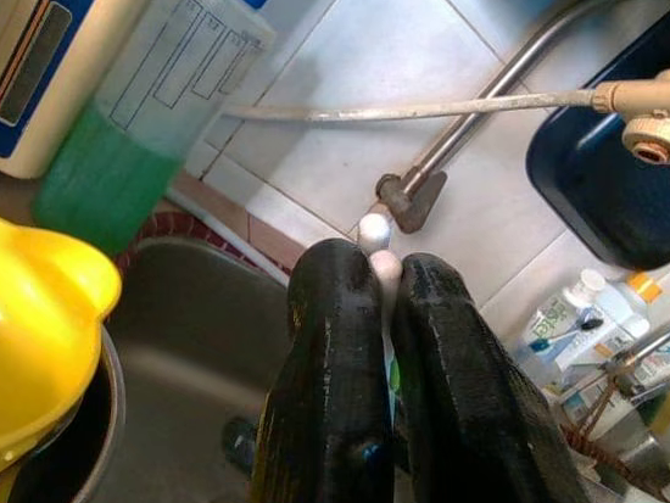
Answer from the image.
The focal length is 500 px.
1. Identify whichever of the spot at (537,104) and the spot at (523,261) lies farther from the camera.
spot at (523,261)
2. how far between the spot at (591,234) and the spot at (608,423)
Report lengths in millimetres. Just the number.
323
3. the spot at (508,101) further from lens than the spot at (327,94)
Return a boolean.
false
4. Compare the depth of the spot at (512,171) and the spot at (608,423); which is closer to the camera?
spot at (512,171)
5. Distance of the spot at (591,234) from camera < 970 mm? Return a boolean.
true
